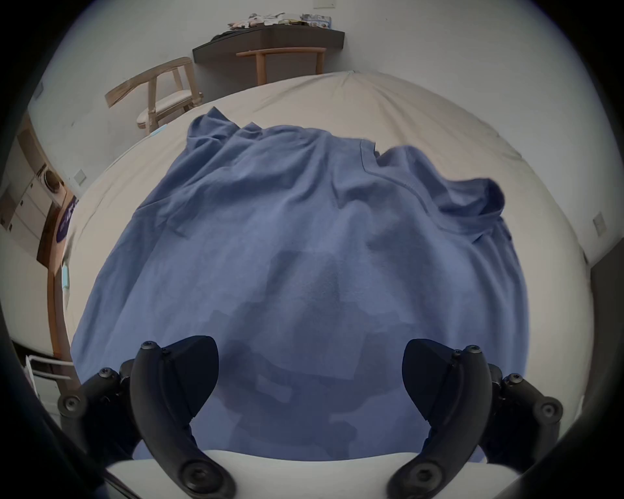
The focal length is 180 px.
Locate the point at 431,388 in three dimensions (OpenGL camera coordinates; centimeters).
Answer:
(5.9, -6.8, -6.2)

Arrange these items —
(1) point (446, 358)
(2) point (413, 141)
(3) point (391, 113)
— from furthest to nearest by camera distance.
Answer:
(3) point (391, 113)
(2) point (413, 141)
(1) point (446, 358)

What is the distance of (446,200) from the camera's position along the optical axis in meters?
0.165

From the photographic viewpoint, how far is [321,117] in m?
0.254

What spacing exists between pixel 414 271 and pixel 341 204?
99 millimetres

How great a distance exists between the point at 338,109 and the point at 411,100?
370mm

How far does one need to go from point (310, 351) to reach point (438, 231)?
16.1 centimetres

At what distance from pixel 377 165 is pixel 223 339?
0.746ft

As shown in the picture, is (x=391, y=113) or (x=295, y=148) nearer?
(x=295, y=148)

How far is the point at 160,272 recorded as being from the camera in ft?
0.479

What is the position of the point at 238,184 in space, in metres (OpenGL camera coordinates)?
(-0.070, 0.063, -0.160)

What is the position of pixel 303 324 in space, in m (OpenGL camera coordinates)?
(-0.007, -0.058, -0.138)

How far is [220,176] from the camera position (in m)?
0.161

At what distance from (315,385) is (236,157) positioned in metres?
0.239

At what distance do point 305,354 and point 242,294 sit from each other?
0.072 metres

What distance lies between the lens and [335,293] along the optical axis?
150 mm

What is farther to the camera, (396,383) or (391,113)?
(391,113)

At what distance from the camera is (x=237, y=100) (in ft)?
1.015

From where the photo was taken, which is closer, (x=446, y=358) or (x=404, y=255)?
(x=446, y=358)

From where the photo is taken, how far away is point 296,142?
194 mm

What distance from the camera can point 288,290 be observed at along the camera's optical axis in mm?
150

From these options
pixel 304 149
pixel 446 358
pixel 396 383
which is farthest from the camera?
pixel 304 149

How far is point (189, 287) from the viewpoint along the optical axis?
150mm
